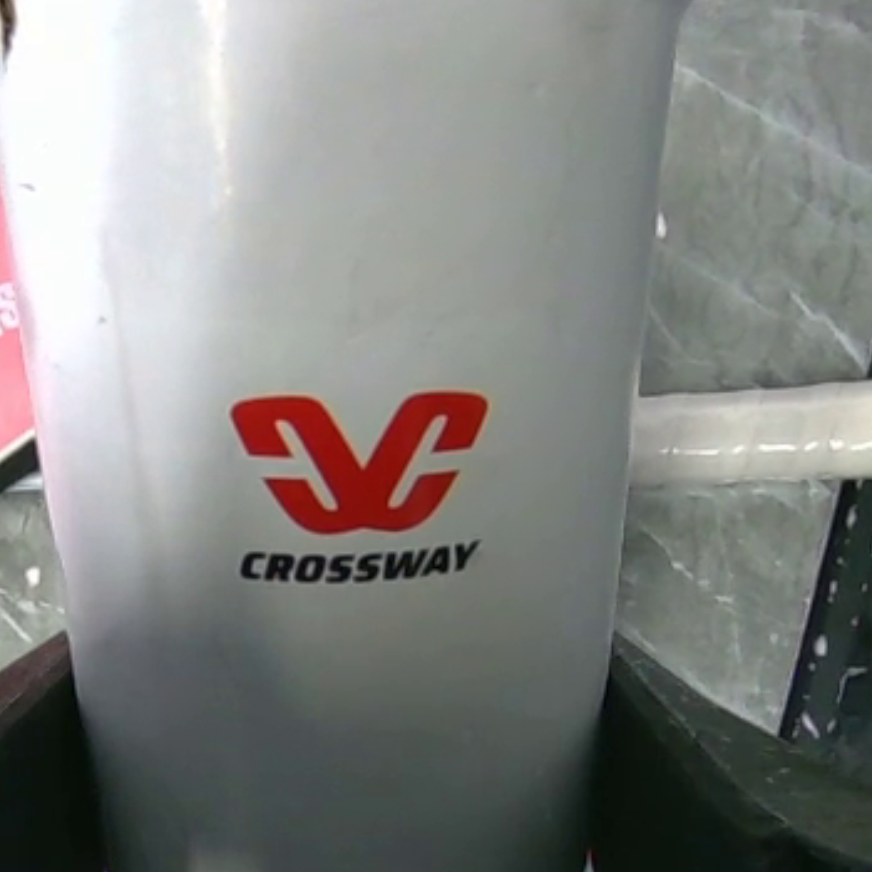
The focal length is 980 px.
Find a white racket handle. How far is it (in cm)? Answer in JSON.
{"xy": [835, 431], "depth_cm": 26.4}
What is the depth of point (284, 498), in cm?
7.9
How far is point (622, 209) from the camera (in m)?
0.080
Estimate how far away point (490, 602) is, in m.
0.088
